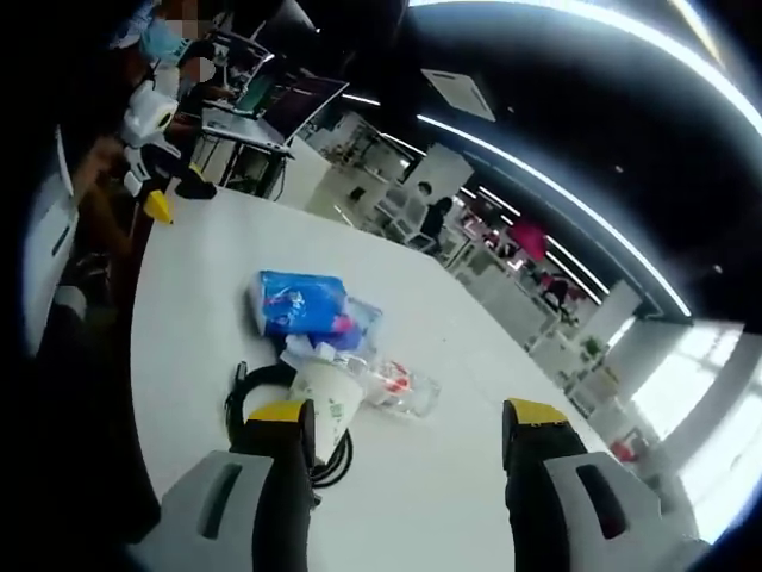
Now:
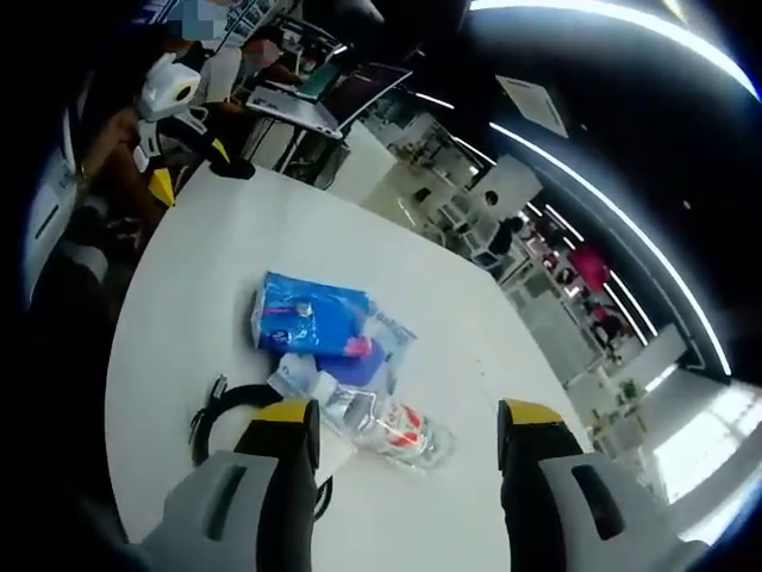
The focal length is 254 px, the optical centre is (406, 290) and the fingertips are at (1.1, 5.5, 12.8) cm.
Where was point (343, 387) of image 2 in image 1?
[340, 354]
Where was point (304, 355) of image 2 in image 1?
[300, 336]
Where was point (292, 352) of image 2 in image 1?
[292, 333]
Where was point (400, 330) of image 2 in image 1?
[370, 309]
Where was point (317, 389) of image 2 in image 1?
[320, 358]
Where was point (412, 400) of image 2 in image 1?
[396, 357]
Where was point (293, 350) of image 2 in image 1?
[293, 332]
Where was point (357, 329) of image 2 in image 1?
[339, 308]
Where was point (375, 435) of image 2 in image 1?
[373, 386]
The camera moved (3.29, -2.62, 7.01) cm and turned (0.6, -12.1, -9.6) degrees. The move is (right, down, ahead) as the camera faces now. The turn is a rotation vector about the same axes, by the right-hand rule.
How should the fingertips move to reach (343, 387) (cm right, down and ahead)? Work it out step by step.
Match in image 1: (340, 354)
Lens distortion: small
Corrected for the turn = (340, 354) rotated by (-0.6, 12.1, 9.6) degrees = (385, 347)
Parallax in x = 385 − 343 = 42 px
Pixels from centre = 385 − 406 = -21 px
Depth = (focal length × move right − pixels from centre × move ahead) ÷ parallax = (254 × 3.29 − (-21) × 7.01) ÷ 42 = (835.66 − (-147.21)) ÷ 42 = 982.87 ÷ 42 = 23.4 cm
Right of the camera ≈ -6.3 cm
Down from the camera ≈ 9.7 cm
Offset = (right, down, depth) − fingertips = (-6.3, 9.7, 23.4) − (1.1, 5.5, 12.8) = (-7.4, 4.2, 10.6) cm
Between the fingers? no
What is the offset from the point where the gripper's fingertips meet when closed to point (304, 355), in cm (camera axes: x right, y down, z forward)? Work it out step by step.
Match in image 1: (300, 336)
Lens distortion: small
Corrected for the turn = (300, 336) rotated by (-0.6, 12.1, 9.6) degrees = (352, 323)
Parallax in x = 352 − 304 = 48 px
Pixels from centre = 352 − 406 = -54 px
Depth = (focal length × move right − pixels from centre × move ahead) ÷ parallax = (254 × 3.29 − (-54) × 7.01) ÷ 48 = (835.66 − (-378.54)) ÷ 48 = 1214.2 ÷ 48 = 25.3 cm
Right of the camera ≈ -11.2 cm
Down from the camera ≈ 7.2 cm
Offset = (right, down, depth) − fingertips = (-11.2, 7.2, 25.3) − (1.1, 5.5, 12.8) = (-12.3, 1.7, 12.5) cm
Between the fingers? no
